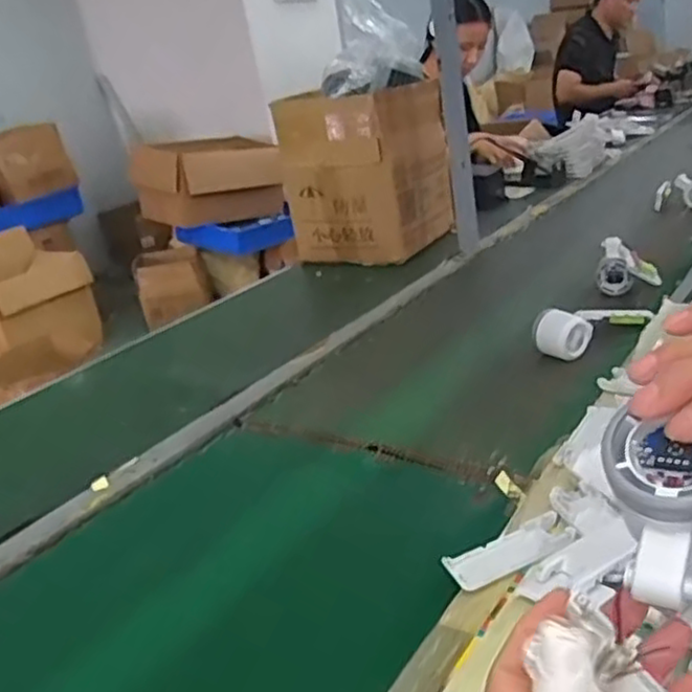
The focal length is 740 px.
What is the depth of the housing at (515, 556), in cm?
59.9
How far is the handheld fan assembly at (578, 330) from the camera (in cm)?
97.1
